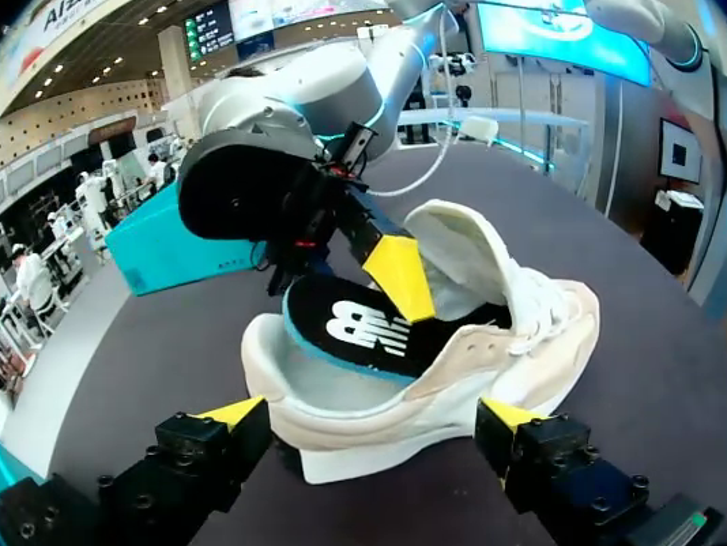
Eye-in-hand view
Q1. Estimate depth: point (339, 440). Report lengths in cm.
A1. Roughly 13.6 cm.

Q2. Estimate depth: point (518, 76). Report lengths in cm.
A2. Roughly 303.8 cm.

Q3. Estimate depth: point (181, 328). Report lengths in cm.
A3. Roughly 33.9 cm.

Q4. Estimate depth: point (549, 181). Report lengths in cm.
A4. Roughly 56.1 cm.

Q5. Estimate depth: point (573, 94). Report lengths in cm.
A5. Roughly 212.0 cm.

Q6. Estimate depth: point (535, 206). Report lengths in cm.
A6. Roughly 46.2 cm.

Q7. Estimate the distance from the camera to point (556, 207). Report lengths in cm.
A7. Roughly 45.1 cm.

